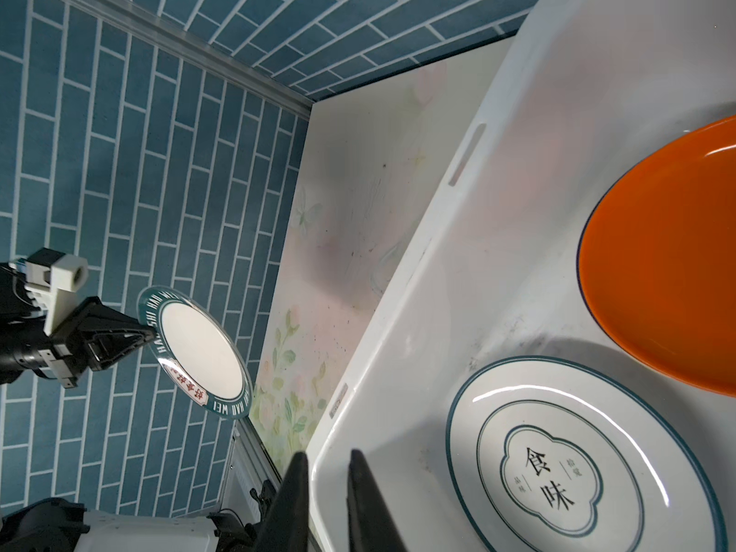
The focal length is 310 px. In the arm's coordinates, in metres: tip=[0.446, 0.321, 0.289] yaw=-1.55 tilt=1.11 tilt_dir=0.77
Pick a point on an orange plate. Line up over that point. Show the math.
Orange plate: at (669, 236)
Where the gripper would land: (589, 407)
Gap right in the image ≈ 0.066 m
Gap up in the image ≈ 0.108 m
Image right, in the arm's axes = (cos(yaw), sin(yaw)) = (cos(-1.55), sin(-1.55)) = (0.021, -1.000)
Image up, in the arm's axes = (-sin(yaw), cos(yaw)) = (1.000, 0.021)
Move = gap right × image right + gap up × image up = 0.066 × (0.021, -1.000) + 0.108 × (1.000, 0.021) = (0.109, -0.064) m
New position = tip + move = (0.446, 0.321) + (0.109, -0.064) = (0.555, 0.257) m
Length of the move = √(0.109² + (-0.064)²) = 0.126 m
Lined up before the move (within 0.02 m)? 0.126 ≥ 0.02, so no
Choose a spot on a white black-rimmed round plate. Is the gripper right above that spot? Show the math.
White black-rimmed round plate: at (193, 349)
Where the gripper would land: (589, 407)
Gap right in the image ≈ -0.303 m
Gap up in the image ≈ 0.050 m
Image right, in the arm's axes = (cos(yaw), sin(yaw)) = (cos(-1.55), sin(-1.55)) = (0.021, -1.000)
Image up, in the arm's axes = (-sin(yaw), cos(yaw)) = (1.000, 0.021)
Move = gap right × image right + gap up × image up = -0.303 × (0.021, -1.000) + 0.050 × (1.000, 0.021) = (0.044, 0.304) m
New position = tip + move = (0.446, 0.321) + (0.044, 0.304) = (0.490, 0.625) m
Length of the move = √(0.044² + 0.304²) = 0.307 m
Lined up (within 0.02 m)? 0.307 ≥ 0.02, so no
